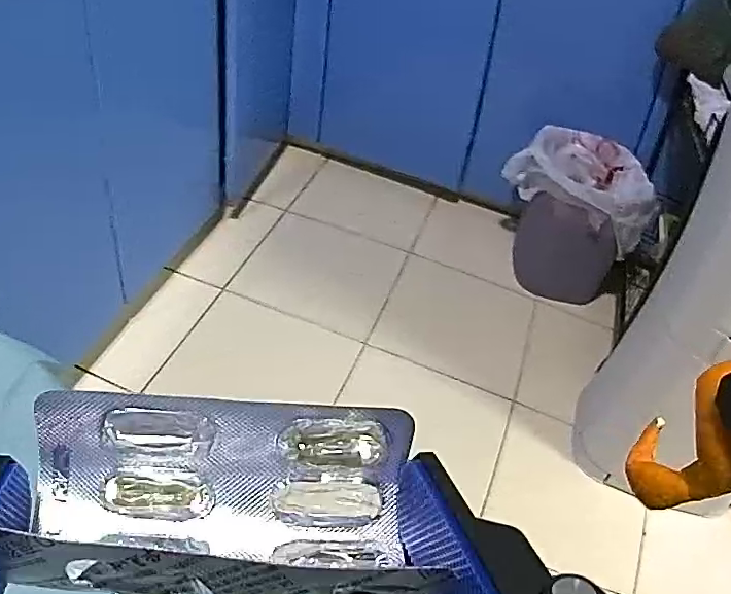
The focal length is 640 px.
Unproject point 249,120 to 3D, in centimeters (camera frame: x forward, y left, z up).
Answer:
(131.1, 23.8, 37.8)

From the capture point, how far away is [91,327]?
98.9 centimetres

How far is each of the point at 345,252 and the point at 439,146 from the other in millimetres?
362

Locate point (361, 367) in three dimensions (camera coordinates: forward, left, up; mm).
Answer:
(1136, 5, -124)

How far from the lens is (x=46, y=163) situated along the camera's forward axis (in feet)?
2.42

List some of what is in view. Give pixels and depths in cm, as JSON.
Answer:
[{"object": "silver pill blister pack", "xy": [216, 487], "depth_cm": 10.7}, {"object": "lined bin", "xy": [577, 230], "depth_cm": 121.2}, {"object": "peel", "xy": [695, 476], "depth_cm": 17.3}]

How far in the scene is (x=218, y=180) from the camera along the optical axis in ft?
4.24

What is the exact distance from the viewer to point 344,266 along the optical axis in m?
1.33

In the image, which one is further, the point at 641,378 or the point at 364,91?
the point at 364,91

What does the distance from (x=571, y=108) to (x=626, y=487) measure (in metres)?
0.78

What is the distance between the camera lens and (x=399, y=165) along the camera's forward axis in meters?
1.55

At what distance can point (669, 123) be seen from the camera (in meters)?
1.23

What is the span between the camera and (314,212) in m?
1.45

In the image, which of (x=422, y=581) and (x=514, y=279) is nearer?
(x=422, y=581)

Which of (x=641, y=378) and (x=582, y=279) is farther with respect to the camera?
(x=582, y=279)

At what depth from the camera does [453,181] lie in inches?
60.09

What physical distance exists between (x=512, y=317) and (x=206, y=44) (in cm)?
79.6

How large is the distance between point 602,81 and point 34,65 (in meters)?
1.10
